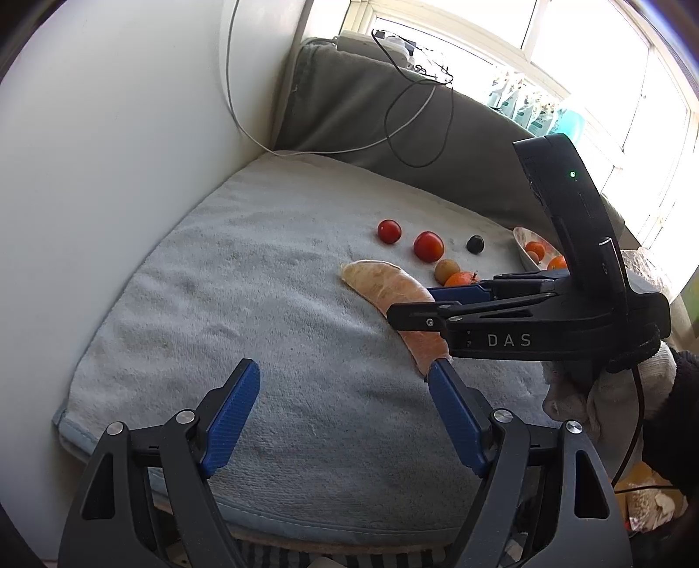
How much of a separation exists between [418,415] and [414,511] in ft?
0.196

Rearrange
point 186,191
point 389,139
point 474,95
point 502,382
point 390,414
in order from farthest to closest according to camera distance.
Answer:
point 474,95
point 389,139
point 186,191
point 502,382
point 390,414

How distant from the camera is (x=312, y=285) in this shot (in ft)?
0.649

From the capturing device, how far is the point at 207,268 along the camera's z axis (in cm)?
18.2

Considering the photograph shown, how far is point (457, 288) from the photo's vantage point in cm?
18.5

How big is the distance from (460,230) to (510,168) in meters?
0.195

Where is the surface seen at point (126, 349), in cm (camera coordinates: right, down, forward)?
(-13.0, 3.5, 11.8)

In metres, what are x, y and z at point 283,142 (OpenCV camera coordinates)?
(-0.105, -0.256, 0.406)

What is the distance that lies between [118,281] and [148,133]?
0.355 ft

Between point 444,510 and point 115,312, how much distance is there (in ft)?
0.774

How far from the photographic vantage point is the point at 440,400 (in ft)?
0.320

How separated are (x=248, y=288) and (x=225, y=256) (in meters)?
0.040

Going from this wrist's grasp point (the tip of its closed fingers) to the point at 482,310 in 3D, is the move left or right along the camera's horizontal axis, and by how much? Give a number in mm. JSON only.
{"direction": "right", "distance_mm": 70}

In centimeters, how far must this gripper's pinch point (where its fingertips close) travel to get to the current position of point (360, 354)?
3.8

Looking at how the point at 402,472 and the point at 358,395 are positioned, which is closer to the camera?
the point at 402,472

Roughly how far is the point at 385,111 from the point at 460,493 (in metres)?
0.473

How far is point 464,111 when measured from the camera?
0.336 metres

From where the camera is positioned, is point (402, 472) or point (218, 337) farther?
point (218, 337)

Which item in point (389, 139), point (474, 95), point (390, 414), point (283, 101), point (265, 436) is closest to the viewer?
point (265, 436)

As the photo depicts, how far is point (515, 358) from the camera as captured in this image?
0.323 feet

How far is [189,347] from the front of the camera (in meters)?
0.135

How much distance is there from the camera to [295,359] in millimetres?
151

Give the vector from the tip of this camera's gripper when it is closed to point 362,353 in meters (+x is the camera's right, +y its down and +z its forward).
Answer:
(0.012, 0.005, 0.037)

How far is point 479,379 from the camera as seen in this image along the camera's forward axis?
0.569ft

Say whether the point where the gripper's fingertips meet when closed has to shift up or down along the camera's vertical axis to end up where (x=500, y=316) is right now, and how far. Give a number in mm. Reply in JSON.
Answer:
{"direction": "up", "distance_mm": 23}

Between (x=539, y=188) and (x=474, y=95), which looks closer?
(x=539, y=188)

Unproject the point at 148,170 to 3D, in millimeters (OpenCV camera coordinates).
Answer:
(-145, -89, 145)
